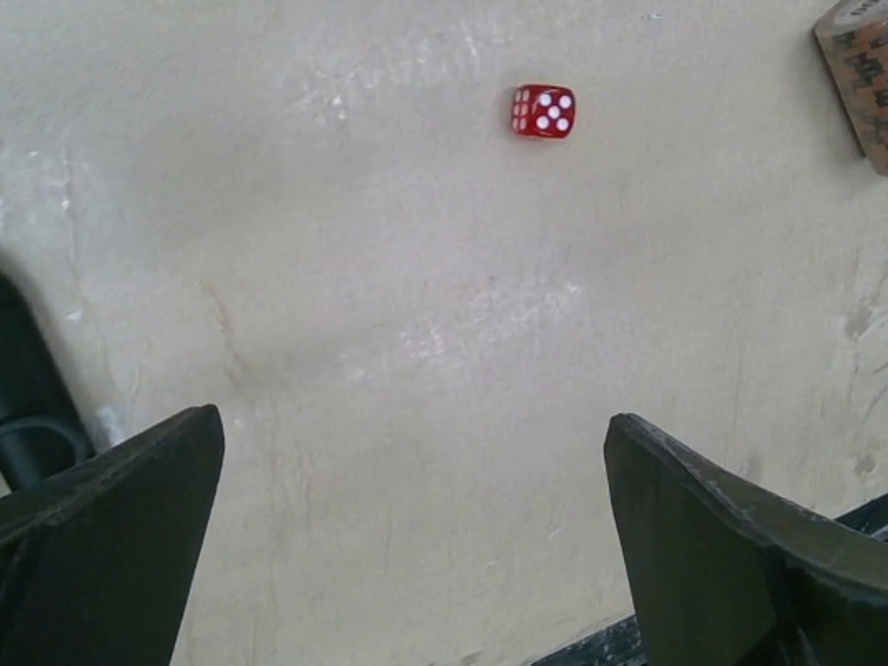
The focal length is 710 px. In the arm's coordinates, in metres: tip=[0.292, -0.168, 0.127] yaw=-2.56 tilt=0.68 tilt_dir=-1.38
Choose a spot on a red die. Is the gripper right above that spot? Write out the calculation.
Red die: pixel (543, 101)
Where the gripper would land: (332, 307)
Gap right in the image ≈ 0.072 m
Gap up in the image ≈ 0.073 m
Image right, in the arm's axes = (cos(yaw), sin(yaw)) = (cos(-2.56), sin(-2.56)) = (-0.836, -0.549)
Image up, in the arm's axes = (-sin(yaw), cos(yaw)) = (0.549, -0.836)
Move = gap right * image right + gap up * image up = 0.072 * (-0.836, -0.549) + 0.073 * (0.549, -0.836) = (-0.020, -0.101) m
Goal = tip + move = (0.292, -0.168) + (-0.020, -0.101) = (0.272, -0.269) m
Length of the move = sqrt((-0.020)^2 + (-0.101)^2) = 0.103 m
Lined up (within 0.02 m)? 0.103 >= 0.02, so no
